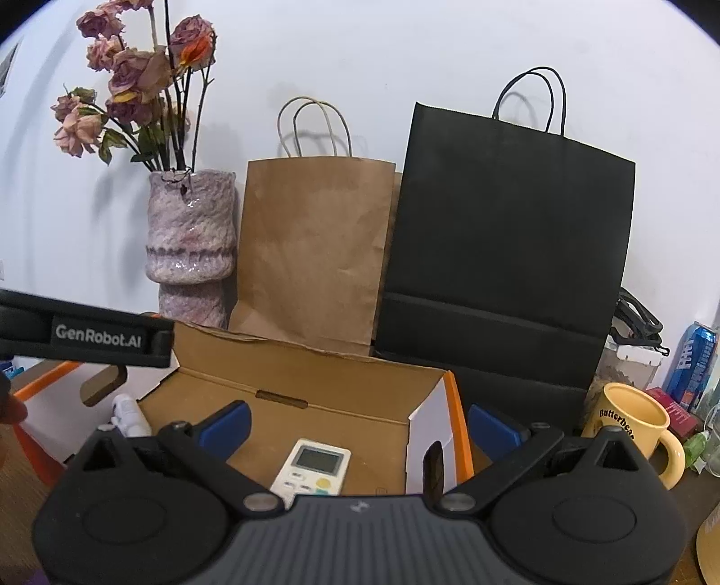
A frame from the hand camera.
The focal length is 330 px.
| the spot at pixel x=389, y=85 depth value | 36.3 centimetres |
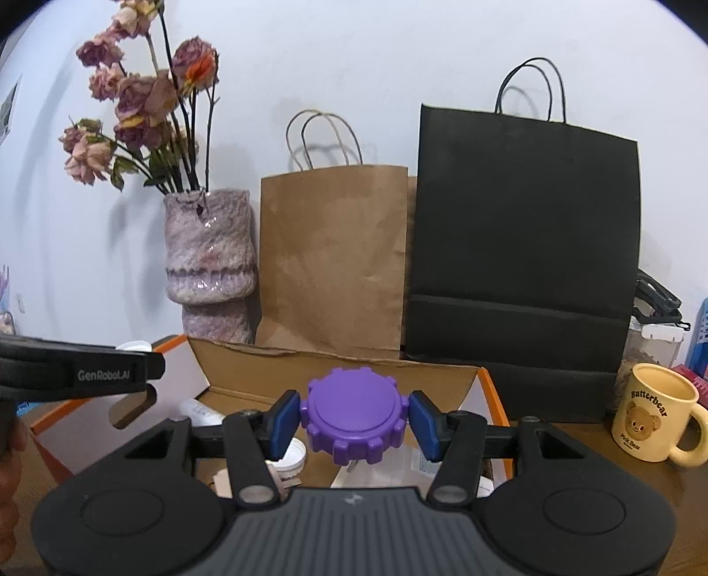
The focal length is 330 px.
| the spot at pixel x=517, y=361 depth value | 31.5 centimetres |
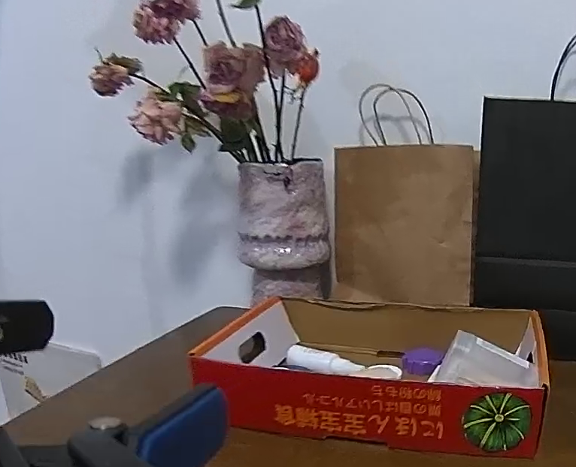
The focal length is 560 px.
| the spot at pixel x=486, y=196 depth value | 66.0 centimetres |
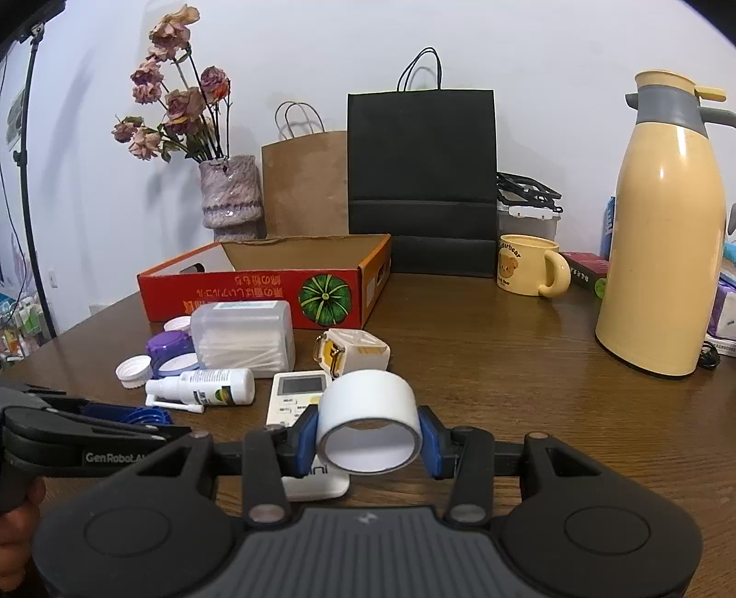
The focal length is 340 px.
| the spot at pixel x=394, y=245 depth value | 57.7 centimetres |
